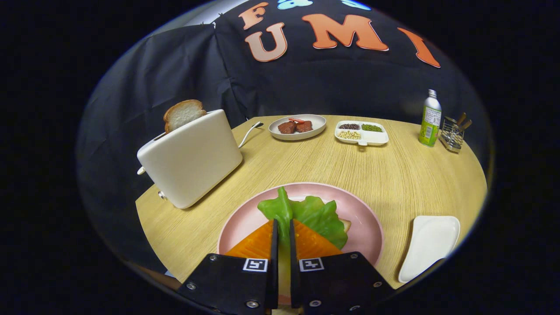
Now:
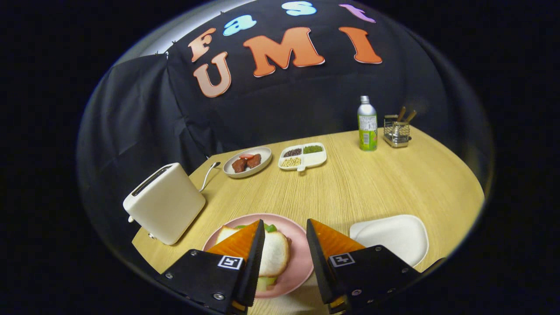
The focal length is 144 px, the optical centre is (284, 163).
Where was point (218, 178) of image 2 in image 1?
[260, 138]
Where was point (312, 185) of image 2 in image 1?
[373, 164]
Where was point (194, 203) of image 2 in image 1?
[227, 160]
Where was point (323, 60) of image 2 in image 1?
[386, 48]
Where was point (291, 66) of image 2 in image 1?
[354, 46]
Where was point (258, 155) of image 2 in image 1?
[309, 122]
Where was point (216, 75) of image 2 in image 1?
[271, 42]
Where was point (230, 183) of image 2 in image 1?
[274, 145]
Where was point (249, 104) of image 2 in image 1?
[306, 72]
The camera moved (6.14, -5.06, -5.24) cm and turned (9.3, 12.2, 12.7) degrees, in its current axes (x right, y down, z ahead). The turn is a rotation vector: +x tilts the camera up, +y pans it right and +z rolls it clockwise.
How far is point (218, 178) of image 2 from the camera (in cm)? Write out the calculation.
Same point in image 1: (260, 138)
Lens distortion: small
Corrected for the turn = (260, 138) rotated by (-9.3, -12.2, -12.7) degrees = (225, 170)
Parallax in y = 170 - 178 = -8 px, too small to triangulate
Estimated depth ≈ 50.3 cm
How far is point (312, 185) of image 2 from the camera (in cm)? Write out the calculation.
Same point in image 1: (373, 164)
Lens distortion: too large to triangulate
Estimated depth ≈ 34.7 cm
